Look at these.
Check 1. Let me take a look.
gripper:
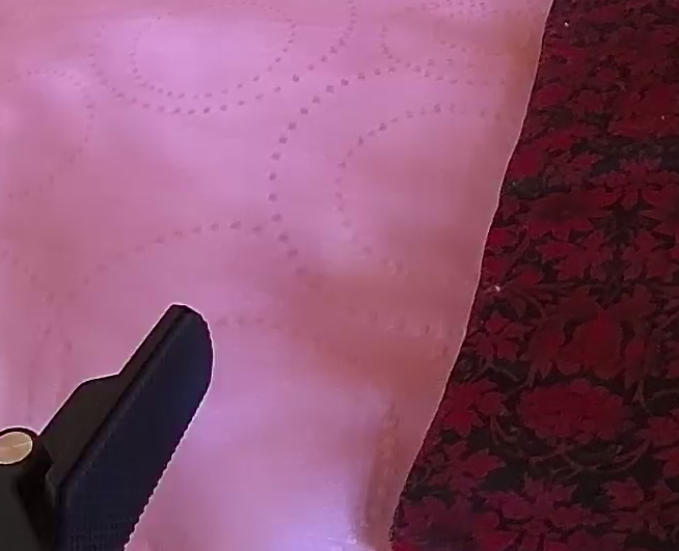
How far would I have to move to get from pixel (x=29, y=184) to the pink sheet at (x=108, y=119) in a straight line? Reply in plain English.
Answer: Roughly 0.051 meters.
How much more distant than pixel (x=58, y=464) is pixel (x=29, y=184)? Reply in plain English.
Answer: by 0.196 meters
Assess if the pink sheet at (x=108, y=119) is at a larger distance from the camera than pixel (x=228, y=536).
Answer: Yes
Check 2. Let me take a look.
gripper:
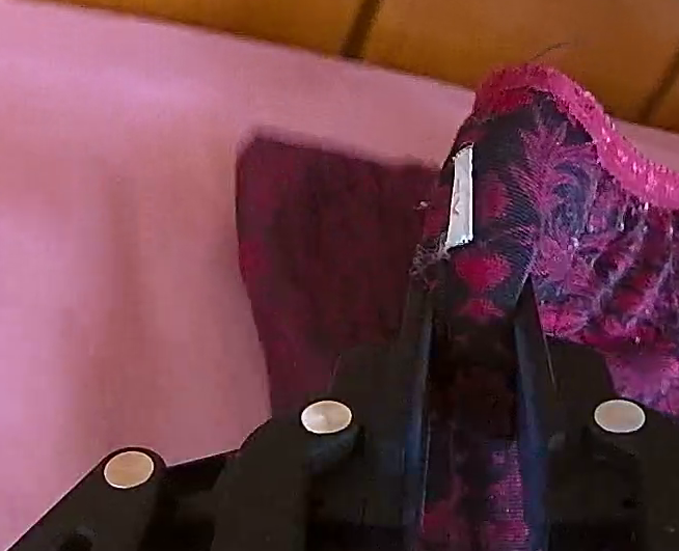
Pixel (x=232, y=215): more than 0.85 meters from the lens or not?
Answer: No
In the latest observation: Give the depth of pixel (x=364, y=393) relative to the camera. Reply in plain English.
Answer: The depth is 0.090 meters.
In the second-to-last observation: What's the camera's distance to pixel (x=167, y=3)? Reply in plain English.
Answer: About 0.358 meters from the camera.
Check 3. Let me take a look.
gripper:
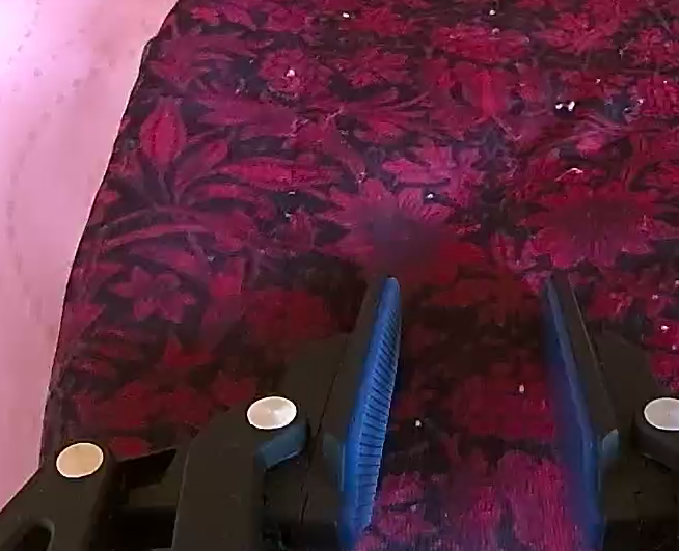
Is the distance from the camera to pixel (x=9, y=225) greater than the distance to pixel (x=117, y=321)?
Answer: Yes
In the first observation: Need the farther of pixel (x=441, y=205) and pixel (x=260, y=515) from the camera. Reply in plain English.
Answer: pixel (x=441, y=205)
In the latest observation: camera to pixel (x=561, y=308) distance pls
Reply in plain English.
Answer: 0.104 meters, roughly.
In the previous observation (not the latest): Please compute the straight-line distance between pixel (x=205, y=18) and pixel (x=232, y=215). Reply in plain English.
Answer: 0.256 meters
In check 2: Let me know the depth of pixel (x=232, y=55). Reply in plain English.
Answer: I'd say 0.471 meters.
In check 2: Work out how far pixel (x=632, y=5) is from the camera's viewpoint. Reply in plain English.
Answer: 0.551 meters.
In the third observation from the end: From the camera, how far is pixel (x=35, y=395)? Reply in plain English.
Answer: Close to 0.208 meters.
